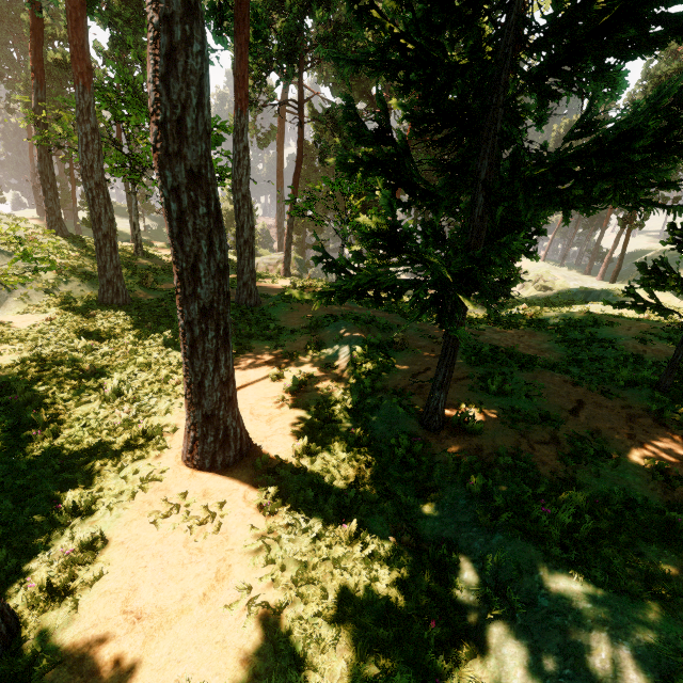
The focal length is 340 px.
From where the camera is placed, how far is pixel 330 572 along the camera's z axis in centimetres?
507

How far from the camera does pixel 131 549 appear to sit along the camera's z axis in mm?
5410

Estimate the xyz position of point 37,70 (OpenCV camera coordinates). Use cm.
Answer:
(-1885, -1680, 2120)

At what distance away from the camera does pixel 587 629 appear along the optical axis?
3930mm

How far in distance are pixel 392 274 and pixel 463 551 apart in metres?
4.43

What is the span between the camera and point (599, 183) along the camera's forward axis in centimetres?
418

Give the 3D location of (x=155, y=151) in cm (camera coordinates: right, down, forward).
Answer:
(-278, -284, 509)

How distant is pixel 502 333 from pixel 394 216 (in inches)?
625

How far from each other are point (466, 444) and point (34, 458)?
9194mm

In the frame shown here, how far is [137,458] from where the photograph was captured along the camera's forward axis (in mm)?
7273

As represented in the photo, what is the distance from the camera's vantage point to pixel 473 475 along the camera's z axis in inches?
244

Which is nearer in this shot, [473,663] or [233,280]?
[473,663]

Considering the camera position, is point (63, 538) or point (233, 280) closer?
point (63, 538)

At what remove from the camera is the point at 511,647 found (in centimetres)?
417

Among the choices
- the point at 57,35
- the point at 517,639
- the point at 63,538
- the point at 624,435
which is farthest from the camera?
the point at 57,35

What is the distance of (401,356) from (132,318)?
12.1 m

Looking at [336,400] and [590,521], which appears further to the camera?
[336,400]

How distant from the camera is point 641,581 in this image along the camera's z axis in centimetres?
431

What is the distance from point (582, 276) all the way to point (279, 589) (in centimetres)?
7711

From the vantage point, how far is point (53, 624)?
438 centimetres

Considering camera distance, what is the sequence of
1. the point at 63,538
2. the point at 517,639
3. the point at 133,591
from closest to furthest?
the point at 517,639
the point at 133,591
the point at 63,538

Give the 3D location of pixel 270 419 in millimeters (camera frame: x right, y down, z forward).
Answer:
(-1812, 2003, 8719)

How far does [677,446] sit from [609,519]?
11.9ft
